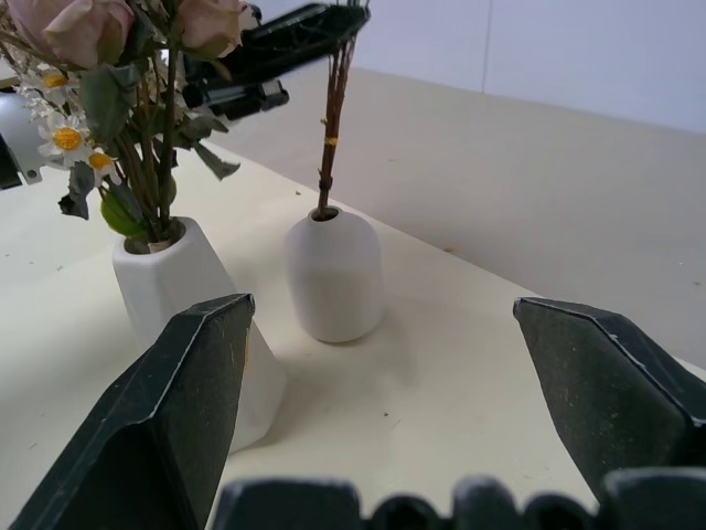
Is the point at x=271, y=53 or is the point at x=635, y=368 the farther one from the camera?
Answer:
The point at x=271, y=53.
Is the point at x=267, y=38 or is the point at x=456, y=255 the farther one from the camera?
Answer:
The point at x=456, y=255.
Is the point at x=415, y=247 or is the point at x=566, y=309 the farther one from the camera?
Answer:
The point at x=415, y=247.
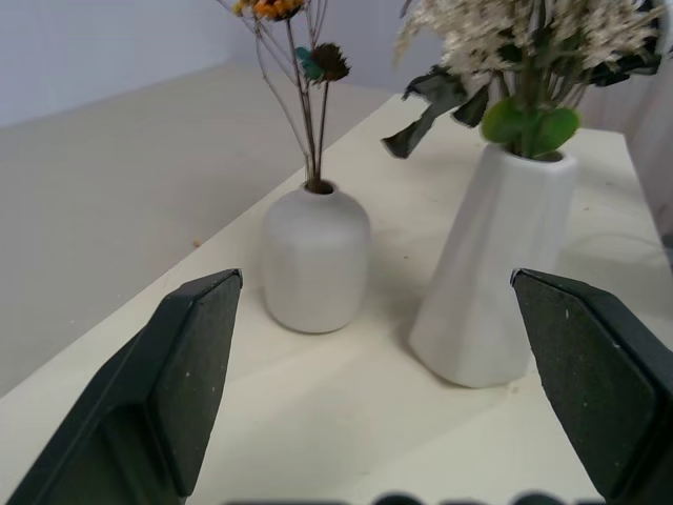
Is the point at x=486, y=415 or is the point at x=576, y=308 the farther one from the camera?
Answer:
The point at x=486, y=415.
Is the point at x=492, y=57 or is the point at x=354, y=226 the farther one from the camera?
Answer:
The point at x=354, y=226.
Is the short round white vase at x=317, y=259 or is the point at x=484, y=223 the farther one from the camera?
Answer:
The short round white vase at x=317, y=259.
